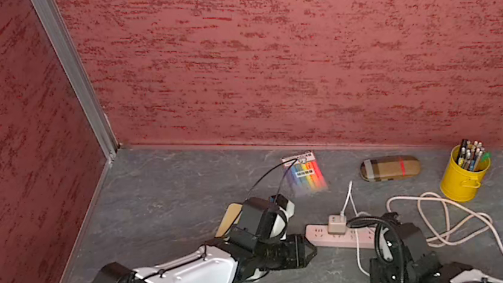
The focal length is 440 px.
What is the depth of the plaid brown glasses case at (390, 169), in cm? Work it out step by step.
Actual size: about 16.6 cm
Edge pixels: (359, 169), (421, 169)
Size in pixels = 421 - 359 = 62 px
Depth = focal length * actual size / size in pixels = 440 * 16.6 / 62 = 117.8 cm
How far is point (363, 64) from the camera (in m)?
1.050
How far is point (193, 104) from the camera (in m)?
1.151
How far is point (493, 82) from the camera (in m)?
1.096
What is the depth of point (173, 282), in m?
0.537
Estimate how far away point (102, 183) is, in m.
1.221
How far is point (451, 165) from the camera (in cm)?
106.9
